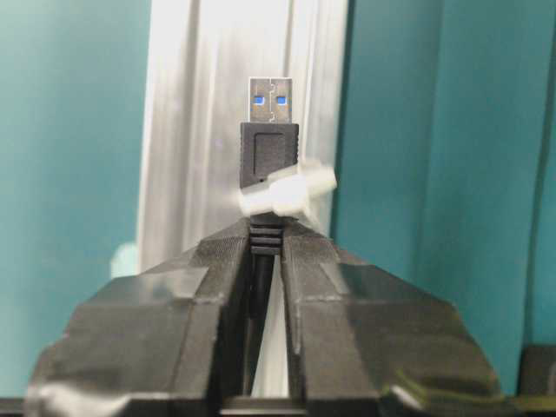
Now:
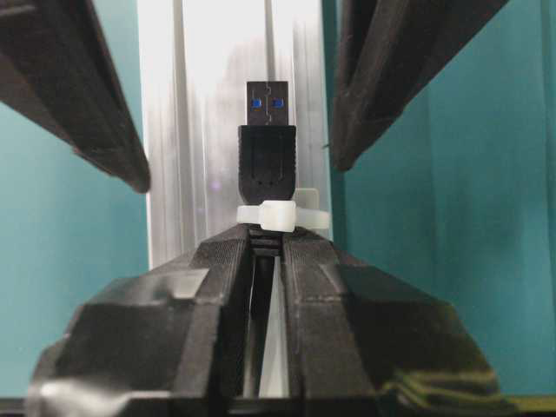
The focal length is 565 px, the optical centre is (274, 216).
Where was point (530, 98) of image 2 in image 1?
[533, 103]
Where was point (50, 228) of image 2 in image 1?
[33, 167]
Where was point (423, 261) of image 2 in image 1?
[408, 250]
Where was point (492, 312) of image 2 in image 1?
[466, 307]
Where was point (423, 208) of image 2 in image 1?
[416, 196]
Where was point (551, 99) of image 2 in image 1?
[552, 107]
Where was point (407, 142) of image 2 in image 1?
[409, 129]
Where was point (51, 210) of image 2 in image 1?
[36, 147]
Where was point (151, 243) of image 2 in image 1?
[142, 196]
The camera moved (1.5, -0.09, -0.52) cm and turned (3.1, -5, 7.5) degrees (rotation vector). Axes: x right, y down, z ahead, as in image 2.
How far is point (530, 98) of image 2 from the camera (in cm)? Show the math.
Match in image 1: (533, 103)
Lens distortion: small
With the camera's turn undone = (533, 103) rotated by (-3.1, 5, -7.5) degrees = (576, 93)
Parallax in x = 576 - 530 = 46 px
Pixels from centre = 576 - 274 = 302 px
Depth = (focal length * move right - pixels from centre * move ahead) / parallax = (565 * 1.5 - 302 * (-0.52)) / 46 = (847.5 - (-157.04)) / 46 = 1004.54 / 46 = 21.8 cm
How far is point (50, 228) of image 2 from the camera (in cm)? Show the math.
Match in image 1: (33, 167)
Lens distortion: small
With the camera's turn undone = (33, 167) rotated by (-3.1, 5, -7.5) degrees = (87, 226)
Parallax in x = 87 - 50 = 37 px
Pixels from centre = 87 - 274 = -187 px
Depth = (focal length * move right - pixels from centre * move ahead) / parallax = (565 * 1.5 - (-187) * (-0.52)) / 37 = (847.5 - 97.24) / 37 = 750.26 / 37 = 20.3 cm
